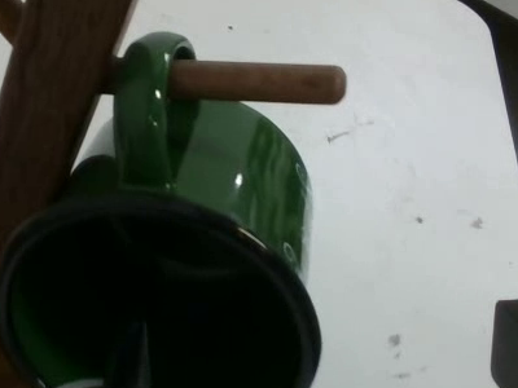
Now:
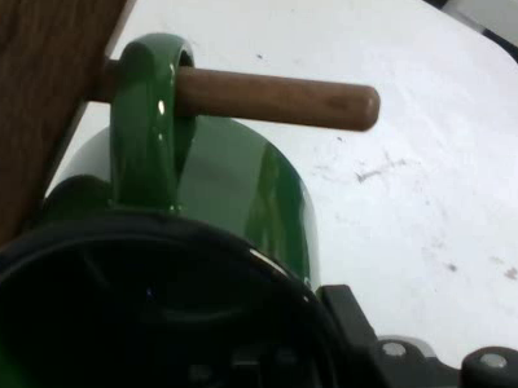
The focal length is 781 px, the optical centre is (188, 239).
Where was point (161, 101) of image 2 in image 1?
[157, 91]
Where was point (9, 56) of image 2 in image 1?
[34, 62]
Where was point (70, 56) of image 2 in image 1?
[84, 58]
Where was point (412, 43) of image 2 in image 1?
[389, 12]
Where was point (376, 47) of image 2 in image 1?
[354, 19]
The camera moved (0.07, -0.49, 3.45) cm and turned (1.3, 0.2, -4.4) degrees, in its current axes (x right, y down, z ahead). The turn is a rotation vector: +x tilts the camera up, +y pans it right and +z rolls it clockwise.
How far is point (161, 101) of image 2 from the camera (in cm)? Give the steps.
Match in image 1: (157, 91)
Lens distortion: small
Without the rotation = (157, 91) rotated by (-1.3, -0.2, 4.4) degrees = (165, 107)
Disparity in y = 107 - 101 = 6 px, too small to triangulate
Estimated depth ~ 16.2 cm
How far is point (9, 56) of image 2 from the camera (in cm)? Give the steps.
Match in image 1: (34, 62)
Lens distortion: small
Without the rotation = (34, 62) rotated by (-1.3, -0.2, 4.4) degrees = (45, 69)
Disparity in x = 45 - 9 = 36 px
Pixels from centre = 45 - 188 = -143 px
Depth = (focal length * move right - pixels from centre * move ahead) / disparity = (781 * 0.07 - (-143) * 3.45) / 36 = (54.67 - (-493.35)) / 36 = 548.02 / 36 = 15.2 cm
